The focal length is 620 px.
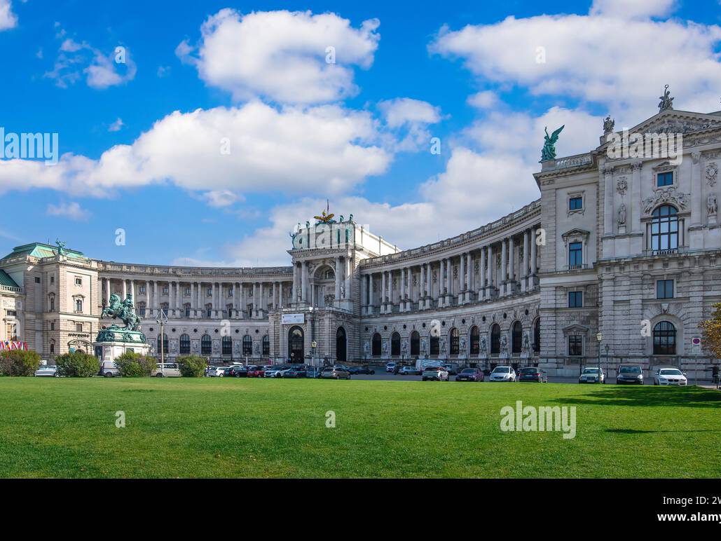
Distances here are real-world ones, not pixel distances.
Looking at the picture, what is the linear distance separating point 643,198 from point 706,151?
649cm

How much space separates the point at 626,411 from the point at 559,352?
4202cm

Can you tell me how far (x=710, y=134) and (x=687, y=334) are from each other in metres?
18.2

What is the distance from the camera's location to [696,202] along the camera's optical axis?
58.1 metres

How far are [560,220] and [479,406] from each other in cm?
4593

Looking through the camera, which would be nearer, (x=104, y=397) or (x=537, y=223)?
(x=104, y=397)

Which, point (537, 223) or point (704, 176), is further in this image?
point (537, 223)

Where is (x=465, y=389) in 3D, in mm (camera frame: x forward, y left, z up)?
(38505, -6433, -7311)

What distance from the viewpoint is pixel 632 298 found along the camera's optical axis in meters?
59.3

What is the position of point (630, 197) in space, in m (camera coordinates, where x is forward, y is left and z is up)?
(61.06, -25.99, 7.05)

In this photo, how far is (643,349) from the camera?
192ft

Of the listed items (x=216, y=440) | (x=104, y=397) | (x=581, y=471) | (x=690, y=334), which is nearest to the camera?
(x=581, y=471)

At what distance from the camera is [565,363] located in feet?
211

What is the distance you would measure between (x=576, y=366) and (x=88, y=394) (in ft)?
162

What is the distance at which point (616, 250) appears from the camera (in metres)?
60.9

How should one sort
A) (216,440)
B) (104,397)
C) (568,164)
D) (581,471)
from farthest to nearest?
(568,164) → (104,397) → (216,440) → (581,471)

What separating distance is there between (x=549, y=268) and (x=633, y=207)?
1041 cm

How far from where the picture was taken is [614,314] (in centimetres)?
6002

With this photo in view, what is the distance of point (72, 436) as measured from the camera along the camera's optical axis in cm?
1611

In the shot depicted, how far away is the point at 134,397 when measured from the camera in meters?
27.9

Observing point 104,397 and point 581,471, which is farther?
point 104,397

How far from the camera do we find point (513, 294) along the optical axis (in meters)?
80.6

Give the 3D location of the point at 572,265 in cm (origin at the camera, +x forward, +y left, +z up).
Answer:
(6594, -2212, 47)
